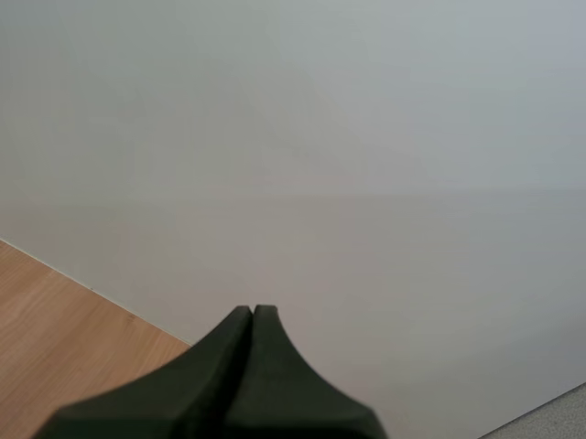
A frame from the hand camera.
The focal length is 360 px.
Question: What's the length of the vector from the point at <155, 299> to the point at <314, 284>? Use cm. Number only.
Answer: 24.1

Question: Distance of the point at <79, 293> from the lens? Use cm. Number only.
Answer: 51.7

Question: Which is closer to the camera if you compare the point at <155, 299> and the point at <324, 136>?
Answer: point at <324, 136>

Question: For the point at <314, 284> and the point at <397, 78>, which is farther from the camera?
Answer: point at <314, 284>

Question: I'd like to know the distance between the point at <324, 136> and the point at <79, 293>. Use cm. Number only.
Answer: 43.0

Question: Find the distance between the point at <407, 388> and the camera. Use cm. Number only.
Answer: 49.8

Question: what is distance of the point at <116, 348> to the camera
Use cm. Number only.
Answer: 48.6

Question: Compute the norm of the vector from the point at <116, 348> to the point at <407, 388>. Use cm. Number only.
Answer: 41.0

